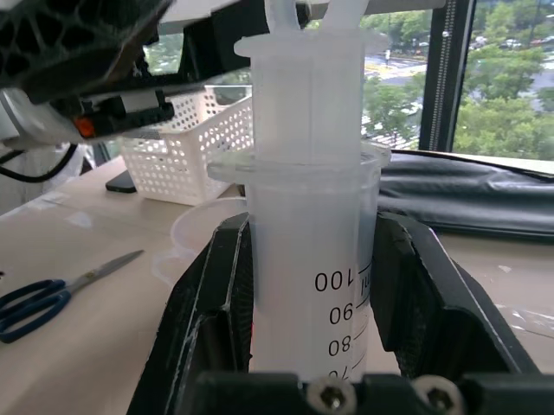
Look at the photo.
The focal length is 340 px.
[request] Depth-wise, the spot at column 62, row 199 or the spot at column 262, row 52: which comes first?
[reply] The spot at column 262, row 52
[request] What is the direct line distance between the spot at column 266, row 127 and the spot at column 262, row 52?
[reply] 17 millimetres
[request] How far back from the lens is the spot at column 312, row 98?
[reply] 76 millimetres
